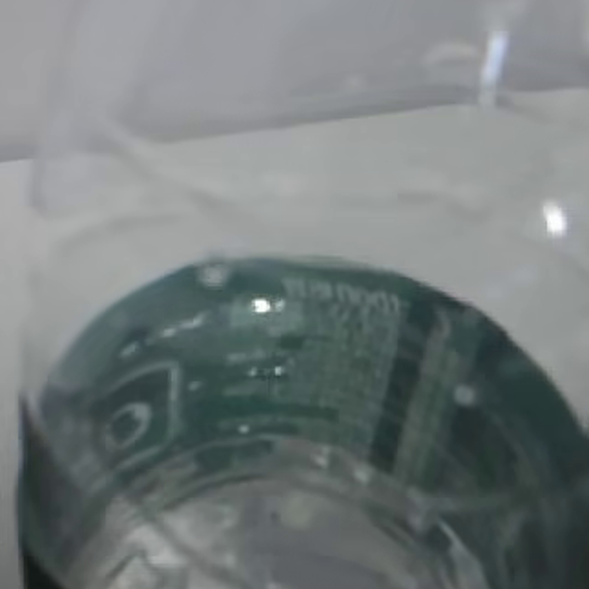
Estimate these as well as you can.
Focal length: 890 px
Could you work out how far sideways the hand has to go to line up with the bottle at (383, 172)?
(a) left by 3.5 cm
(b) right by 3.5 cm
(b) right by 3.5 cm
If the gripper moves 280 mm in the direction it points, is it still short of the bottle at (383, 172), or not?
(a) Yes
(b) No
(b) No
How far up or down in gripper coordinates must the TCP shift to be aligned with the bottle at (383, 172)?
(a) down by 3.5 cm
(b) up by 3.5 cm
(a) down by 3.5 cm
